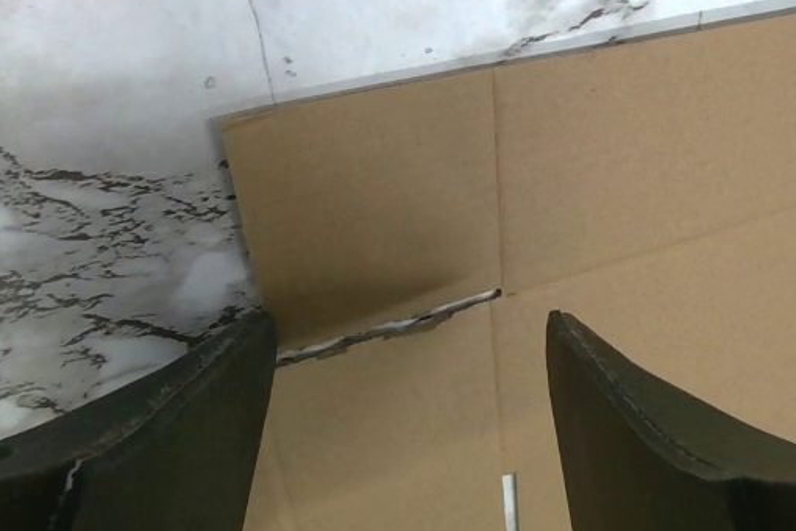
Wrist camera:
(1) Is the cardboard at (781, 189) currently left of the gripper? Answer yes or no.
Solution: No.
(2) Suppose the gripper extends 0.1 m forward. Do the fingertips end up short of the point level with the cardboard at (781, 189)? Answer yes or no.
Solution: No.
